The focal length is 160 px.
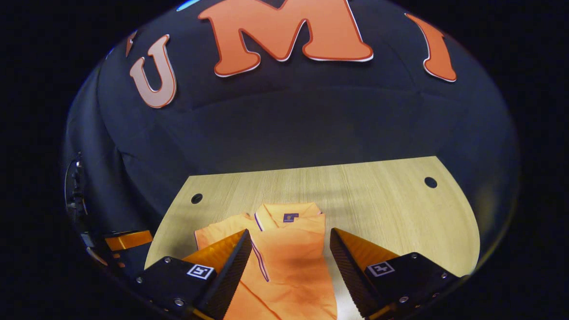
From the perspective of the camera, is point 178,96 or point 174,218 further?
point 174,218

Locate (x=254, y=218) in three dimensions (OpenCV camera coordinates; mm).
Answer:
(-82, 178, 390)

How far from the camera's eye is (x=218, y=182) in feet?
1.860

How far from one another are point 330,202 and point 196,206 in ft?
1.474

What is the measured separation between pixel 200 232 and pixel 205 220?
0.051 metres

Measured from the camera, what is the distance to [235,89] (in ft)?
1.070

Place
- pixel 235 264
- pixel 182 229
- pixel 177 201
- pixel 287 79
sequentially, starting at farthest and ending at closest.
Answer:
pixel 177 201 > pixel 182 229 > pixel 287 79 > pixel 235 264

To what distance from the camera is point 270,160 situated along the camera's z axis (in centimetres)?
52.1

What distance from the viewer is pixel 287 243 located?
0.994 ft

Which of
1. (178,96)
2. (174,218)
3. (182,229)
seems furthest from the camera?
(174,218)

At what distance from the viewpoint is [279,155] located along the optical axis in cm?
50.2

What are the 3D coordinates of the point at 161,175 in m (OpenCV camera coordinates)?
(-0.561, 0.069, 0.546)

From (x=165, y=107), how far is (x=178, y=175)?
0.374m

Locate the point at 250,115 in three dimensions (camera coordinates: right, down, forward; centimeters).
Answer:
(-8.9, -13.2, 38.8)

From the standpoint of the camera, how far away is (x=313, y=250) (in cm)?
27.9

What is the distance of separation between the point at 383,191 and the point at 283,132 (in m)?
0.349

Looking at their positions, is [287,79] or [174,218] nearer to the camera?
[287,79]

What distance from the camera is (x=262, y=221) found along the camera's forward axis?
0.369m

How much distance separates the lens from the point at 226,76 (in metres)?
0.296

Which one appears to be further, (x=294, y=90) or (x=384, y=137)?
(x=384, y=137)

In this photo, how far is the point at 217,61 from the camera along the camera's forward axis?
262 millimetres

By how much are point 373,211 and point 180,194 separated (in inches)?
27.58

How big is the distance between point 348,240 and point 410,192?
0.404 metres
